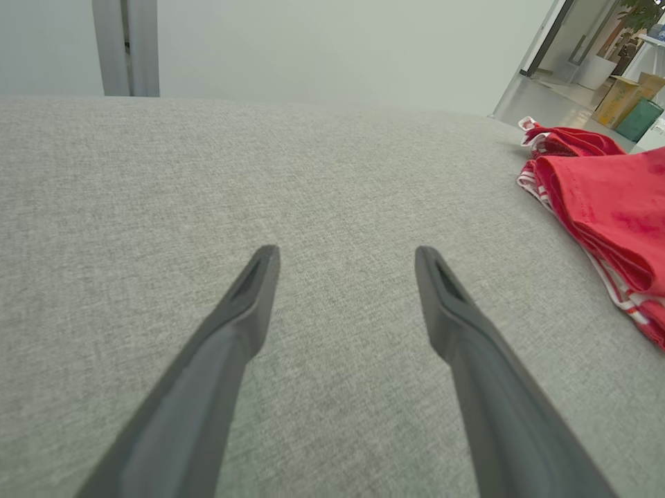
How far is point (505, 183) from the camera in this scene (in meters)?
0.293

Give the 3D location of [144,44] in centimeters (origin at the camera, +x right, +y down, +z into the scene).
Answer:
(-26.8, -29.3, 46.6)

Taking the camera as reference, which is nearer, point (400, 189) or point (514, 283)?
point (514, 283)

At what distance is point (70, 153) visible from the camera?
172 millimetres

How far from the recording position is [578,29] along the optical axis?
360.9 cm

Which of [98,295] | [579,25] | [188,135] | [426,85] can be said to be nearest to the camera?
[98,295]

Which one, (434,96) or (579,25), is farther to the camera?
(579,25)

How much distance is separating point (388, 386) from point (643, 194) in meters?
0.272

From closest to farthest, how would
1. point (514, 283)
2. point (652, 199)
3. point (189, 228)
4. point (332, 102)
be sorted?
point (189, 228)
point (514, 283)
point (652, 199)
point (332, 102)

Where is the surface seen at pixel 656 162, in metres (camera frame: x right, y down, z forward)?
(0.264, -0.070, 0.257)

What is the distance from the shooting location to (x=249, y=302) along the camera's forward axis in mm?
82

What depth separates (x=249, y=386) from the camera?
111 mm

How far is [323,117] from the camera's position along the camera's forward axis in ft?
0.996

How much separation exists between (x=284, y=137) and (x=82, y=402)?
7.88 inches

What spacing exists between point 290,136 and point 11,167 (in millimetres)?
162

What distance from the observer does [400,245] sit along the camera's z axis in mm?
184

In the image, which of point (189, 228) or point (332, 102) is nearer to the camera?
point (189, 228)

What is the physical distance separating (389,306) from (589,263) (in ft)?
0.581

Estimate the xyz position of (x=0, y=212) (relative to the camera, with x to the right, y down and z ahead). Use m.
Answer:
(-0.136, -0.015, 0.134)

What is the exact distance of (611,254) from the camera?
0.220 meters

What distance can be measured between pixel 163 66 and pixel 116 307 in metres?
0.515

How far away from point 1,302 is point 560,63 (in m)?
5.270

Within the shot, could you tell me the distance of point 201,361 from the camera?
0.228 feet
